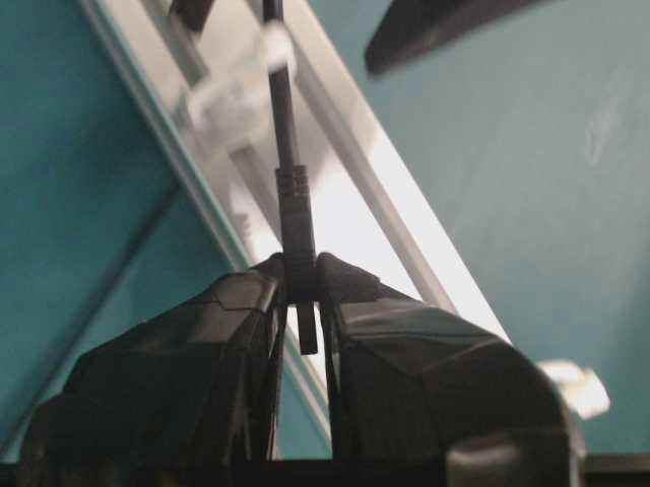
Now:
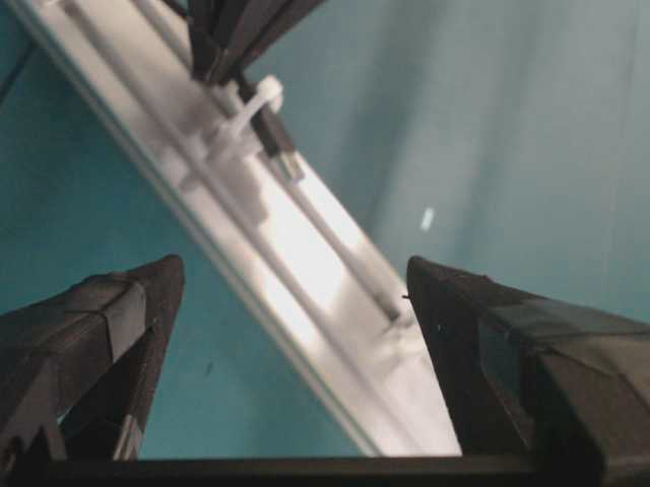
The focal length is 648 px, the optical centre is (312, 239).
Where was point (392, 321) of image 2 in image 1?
out of view
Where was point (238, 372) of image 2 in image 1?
out of view
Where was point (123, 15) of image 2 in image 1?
[327, 175]
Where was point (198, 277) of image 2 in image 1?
out of view
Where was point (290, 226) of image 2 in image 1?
out of view
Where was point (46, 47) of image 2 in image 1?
[196, 198]
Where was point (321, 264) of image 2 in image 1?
out of view
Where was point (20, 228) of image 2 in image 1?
out of view
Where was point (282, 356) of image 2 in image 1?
out of view
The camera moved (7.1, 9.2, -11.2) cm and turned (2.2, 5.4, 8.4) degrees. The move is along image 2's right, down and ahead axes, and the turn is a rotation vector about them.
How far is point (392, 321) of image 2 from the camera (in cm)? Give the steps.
In image 1: out of view, so can't triangulate
Depth ~ 29.0 cm
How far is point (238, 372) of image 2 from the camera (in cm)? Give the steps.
In image 1: out of view, so can't triangulate
Depth ~ 29.0 cm
